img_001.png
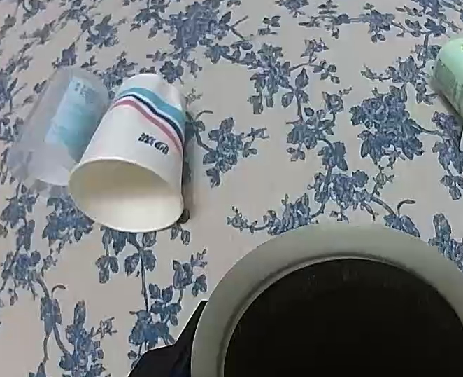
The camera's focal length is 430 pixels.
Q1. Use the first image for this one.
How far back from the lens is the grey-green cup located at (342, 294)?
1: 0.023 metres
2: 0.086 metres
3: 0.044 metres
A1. 2

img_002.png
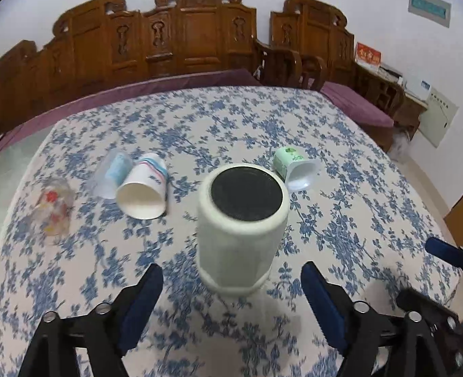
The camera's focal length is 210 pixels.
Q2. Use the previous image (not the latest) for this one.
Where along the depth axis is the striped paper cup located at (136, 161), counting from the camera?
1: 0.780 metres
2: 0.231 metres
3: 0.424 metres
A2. 2

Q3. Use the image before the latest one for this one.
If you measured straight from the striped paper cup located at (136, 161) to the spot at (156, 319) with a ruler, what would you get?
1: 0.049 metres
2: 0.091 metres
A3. 2

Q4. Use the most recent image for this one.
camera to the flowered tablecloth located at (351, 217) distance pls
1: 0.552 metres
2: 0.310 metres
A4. 2

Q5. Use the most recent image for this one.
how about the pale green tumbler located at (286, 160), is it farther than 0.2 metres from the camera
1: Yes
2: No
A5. 1

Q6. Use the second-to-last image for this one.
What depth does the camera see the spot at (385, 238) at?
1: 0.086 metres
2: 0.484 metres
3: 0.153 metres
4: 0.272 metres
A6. 1

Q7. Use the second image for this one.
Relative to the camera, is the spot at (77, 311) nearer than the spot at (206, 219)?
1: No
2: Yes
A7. 1

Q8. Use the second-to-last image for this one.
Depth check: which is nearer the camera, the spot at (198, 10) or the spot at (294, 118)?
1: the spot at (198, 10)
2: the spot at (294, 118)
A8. 2

